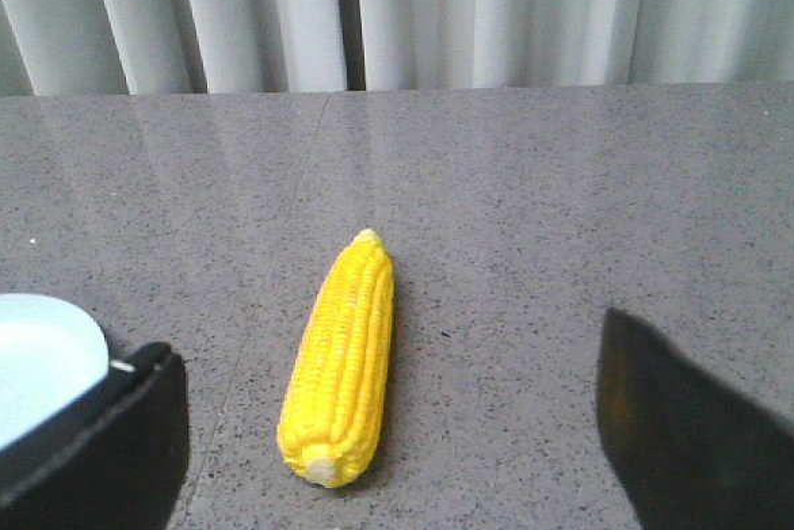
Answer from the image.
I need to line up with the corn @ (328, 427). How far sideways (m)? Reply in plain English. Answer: I need to move sideways to line up with the corn @ (328, 427), and the move is 0.029m to the left.
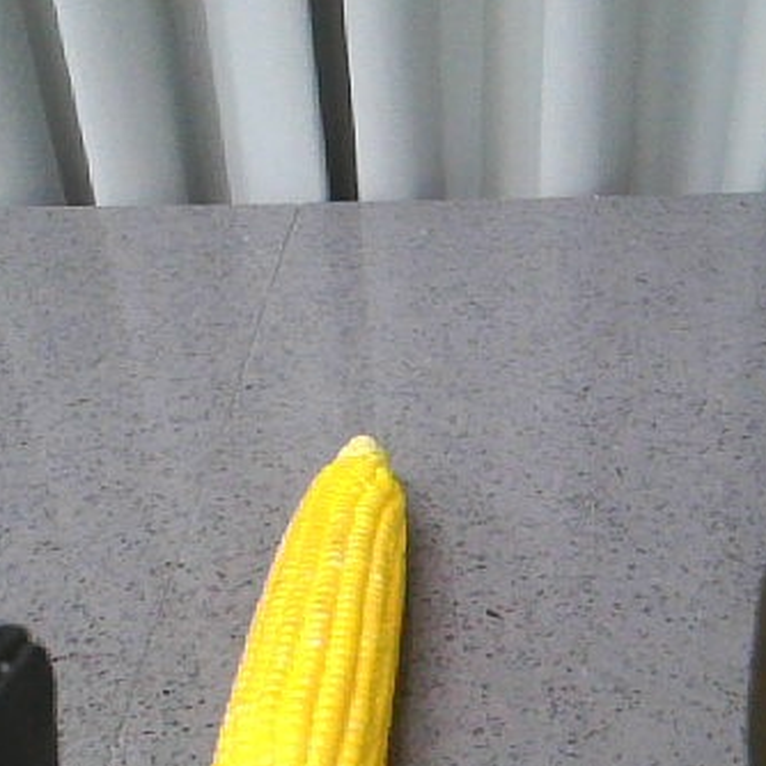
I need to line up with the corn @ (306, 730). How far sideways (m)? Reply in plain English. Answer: I need to move sideways to line up with the corn @ (306, 730), and the move is 0.026m to the left.
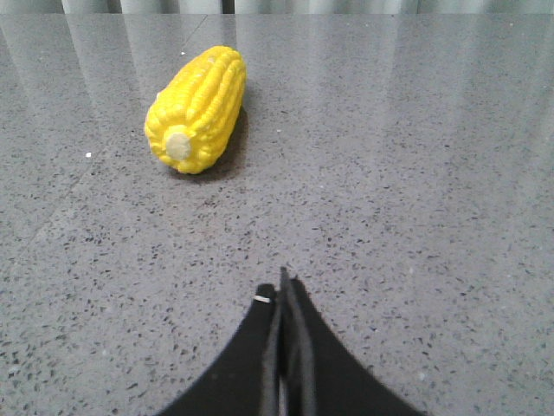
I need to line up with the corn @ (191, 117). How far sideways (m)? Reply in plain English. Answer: I need to move sideways to line up with the corn @ (191, 117), and the move is 0.050m to the left.
